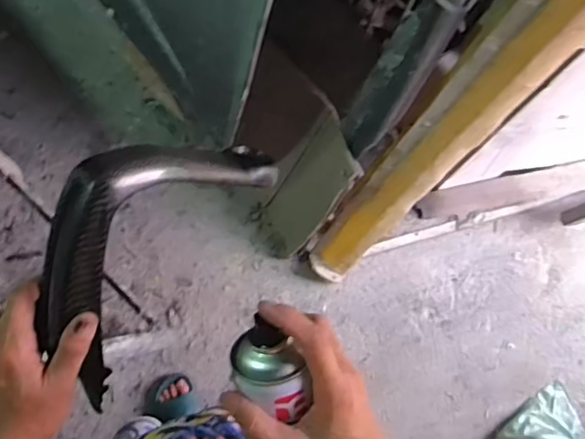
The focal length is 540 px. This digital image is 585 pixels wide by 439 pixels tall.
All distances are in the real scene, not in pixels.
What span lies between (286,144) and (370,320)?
0.549 metres

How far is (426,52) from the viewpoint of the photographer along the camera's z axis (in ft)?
3.216

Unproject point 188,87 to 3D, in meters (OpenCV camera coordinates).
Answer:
(-0.277, -0.353, 1.450)

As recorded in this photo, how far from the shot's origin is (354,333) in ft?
5.029

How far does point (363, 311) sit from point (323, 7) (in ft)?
2.671

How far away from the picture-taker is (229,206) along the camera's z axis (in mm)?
1547

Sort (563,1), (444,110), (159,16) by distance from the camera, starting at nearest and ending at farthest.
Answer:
(563,1)
(444,110)
(159,16)

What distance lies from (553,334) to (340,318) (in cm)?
59.9

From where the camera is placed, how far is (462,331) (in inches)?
60.99

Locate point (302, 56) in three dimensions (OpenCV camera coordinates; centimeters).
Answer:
(2.2, -38.6, 129.8)

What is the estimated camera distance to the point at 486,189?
1.591 meters

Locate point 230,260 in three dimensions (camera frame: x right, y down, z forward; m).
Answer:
(-0.178, 0.116, 1.546)

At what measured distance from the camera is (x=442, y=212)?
1594mm

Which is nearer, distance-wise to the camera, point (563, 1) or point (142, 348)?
point (563, 1)

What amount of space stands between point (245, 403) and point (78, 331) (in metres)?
0.130

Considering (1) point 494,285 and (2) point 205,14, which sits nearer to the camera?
(2) point 205,14

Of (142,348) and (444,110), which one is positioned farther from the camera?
(142,348)

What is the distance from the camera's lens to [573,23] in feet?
2.708

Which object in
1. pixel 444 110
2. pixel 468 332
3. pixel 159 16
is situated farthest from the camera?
pixel 468 332

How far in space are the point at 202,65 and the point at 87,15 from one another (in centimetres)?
53.6

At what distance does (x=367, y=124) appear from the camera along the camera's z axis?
1156 millimetres

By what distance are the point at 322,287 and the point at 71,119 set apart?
904 mm

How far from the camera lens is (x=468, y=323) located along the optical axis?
1.556 metres
